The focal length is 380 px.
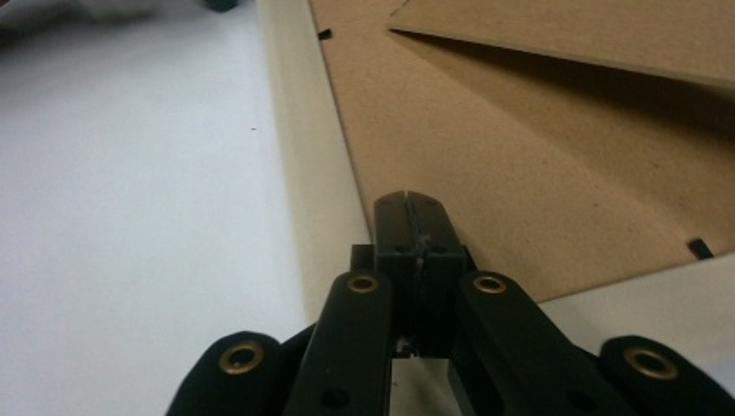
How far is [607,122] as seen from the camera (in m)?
0.142

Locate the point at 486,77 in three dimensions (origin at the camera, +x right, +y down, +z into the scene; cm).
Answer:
(5.2, -5.7, 16.4)

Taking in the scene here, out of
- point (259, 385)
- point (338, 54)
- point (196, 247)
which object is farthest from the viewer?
point (338, 54)

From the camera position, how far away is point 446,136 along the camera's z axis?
147 millimetres

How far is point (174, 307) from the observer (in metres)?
0.128

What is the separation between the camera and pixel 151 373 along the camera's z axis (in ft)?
0.392

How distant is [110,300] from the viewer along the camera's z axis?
132 mm

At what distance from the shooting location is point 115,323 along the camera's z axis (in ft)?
0.419

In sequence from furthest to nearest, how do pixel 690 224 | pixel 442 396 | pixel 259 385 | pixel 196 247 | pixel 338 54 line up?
pixel 338 54
pixel 196 247
pixel 690 224
pixel 442 396
pixel 259 385

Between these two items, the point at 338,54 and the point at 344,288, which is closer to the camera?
the point at 344,288

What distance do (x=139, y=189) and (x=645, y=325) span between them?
0.578 feet

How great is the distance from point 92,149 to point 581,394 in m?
0.194

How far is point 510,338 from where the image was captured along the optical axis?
0.191 feet

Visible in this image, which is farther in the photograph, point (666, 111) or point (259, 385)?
point (666, 111)

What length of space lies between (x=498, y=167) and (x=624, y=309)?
0.059m

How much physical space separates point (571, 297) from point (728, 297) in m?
0.038

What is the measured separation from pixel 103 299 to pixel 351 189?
96mm

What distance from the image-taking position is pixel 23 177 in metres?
0.160

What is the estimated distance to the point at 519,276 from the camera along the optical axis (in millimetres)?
106

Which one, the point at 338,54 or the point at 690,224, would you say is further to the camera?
the point at 338,54

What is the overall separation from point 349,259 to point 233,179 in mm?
67

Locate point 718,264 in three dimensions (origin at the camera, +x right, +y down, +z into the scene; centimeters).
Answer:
(9.4, 1.5, 10.0)

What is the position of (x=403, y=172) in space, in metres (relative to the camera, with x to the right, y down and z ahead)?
(0.013, -0.013, 0.137)
